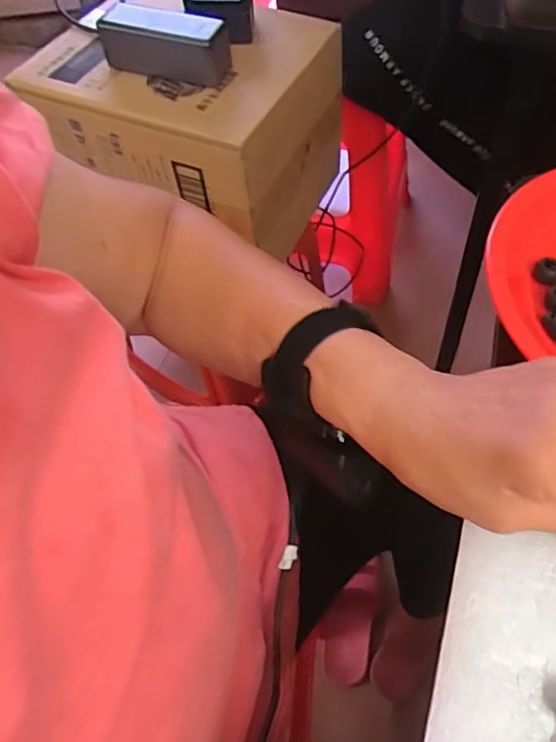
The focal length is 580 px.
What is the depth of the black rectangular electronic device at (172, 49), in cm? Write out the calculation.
Edges: (97, 31), (231, 57)
Real size: about 14.8 cm
Apparent size = sqrt((231 - 97)^2 + (57 - 31)^2) = 136 px
Depth = focal length * real size / apparent size = 580 * 14.8 / 136 = 63.1 cm
